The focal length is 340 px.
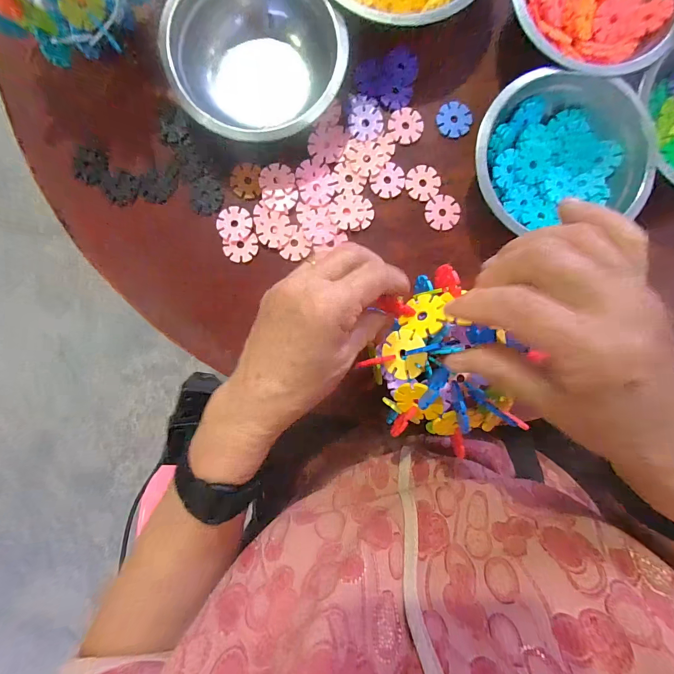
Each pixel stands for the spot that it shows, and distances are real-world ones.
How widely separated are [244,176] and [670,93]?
1.275 ft

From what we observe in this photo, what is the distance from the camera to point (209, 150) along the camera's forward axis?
31.0 cm

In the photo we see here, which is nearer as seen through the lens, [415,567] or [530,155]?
[415,567]

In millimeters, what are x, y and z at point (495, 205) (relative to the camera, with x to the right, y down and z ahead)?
(131, -109, 281)

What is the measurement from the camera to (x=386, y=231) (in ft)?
1.041

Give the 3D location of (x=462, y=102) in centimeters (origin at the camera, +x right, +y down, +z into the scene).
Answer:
(11.6, -21.6, 31.4)

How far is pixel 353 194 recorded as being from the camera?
0.314 meters

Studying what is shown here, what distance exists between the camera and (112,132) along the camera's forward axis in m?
0.307

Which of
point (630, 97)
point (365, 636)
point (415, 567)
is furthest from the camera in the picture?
point (630, 97)

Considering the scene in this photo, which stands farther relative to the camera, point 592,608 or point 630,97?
point 630,97

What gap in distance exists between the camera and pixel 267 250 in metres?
0.314

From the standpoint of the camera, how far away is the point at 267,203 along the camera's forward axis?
311 mm

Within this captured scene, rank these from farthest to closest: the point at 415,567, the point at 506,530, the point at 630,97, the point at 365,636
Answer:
the point at 630,97 → the point at 506,530 → the point at 415,567 → the point at 365,636

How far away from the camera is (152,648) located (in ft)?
0.629

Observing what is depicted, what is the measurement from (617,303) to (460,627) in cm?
16.7

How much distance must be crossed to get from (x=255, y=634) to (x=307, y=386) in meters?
0.124

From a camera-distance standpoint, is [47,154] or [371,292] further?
[47,154]

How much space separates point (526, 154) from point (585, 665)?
344mm

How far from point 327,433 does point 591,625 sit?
0.243 m

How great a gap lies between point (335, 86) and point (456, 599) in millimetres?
362

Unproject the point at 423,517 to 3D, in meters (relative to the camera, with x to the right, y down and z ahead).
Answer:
(0.052, 0.109, 0.205)

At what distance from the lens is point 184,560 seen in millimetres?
208

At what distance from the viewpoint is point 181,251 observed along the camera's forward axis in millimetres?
312
